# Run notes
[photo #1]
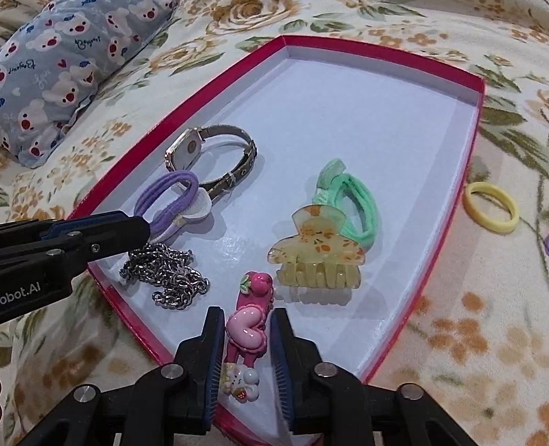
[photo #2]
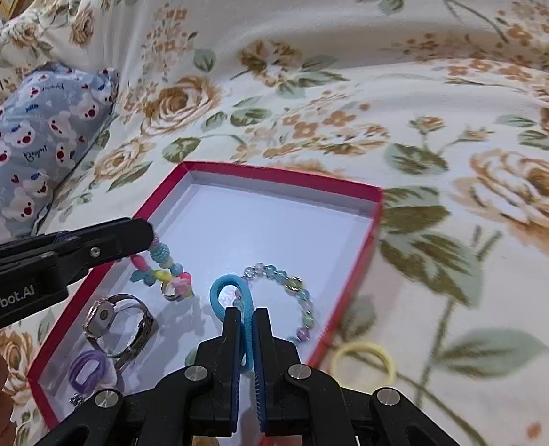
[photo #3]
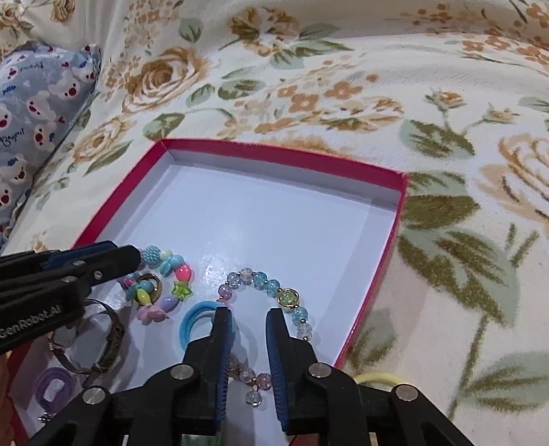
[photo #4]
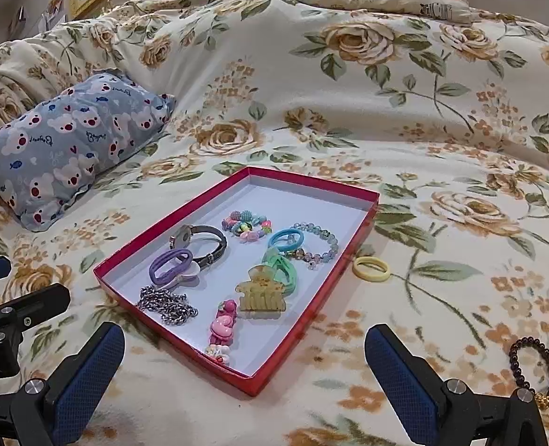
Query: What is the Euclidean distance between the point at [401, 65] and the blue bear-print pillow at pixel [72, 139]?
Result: 0.756 metres
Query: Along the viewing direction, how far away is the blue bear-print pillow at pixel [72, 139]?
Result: 0.529 metres
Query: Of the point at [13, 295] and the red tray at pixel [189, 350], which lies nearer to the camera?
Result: The red tray at pixel [189, 350]
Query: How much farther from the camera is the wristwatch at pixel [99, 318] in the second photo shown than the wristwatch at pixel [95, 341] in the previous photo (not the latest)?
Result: 0.040 metres
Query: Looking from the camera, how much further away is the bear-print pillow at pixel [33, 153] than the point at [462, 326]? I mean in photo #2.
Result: 0.292 metres
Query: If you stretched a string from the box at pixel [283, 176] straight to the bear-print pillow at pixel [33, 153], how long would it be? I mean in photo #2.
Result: 0.549 metres
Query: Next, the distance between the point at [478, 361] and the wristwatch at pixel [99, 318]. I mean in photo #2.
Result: 0.283 metres
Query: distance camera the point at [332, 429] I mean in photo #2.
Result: 0.054 metres
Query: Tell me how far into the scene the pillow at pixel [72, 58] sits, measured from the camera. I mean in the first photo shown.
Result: 0.390 metres
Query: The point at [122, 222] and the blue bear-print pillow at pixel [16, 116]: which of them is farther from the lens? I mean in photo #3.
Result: The blue bear-print pillow at pixel [16, 116]
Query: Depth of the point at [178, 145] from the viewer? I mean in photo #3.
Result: 0.243 metres
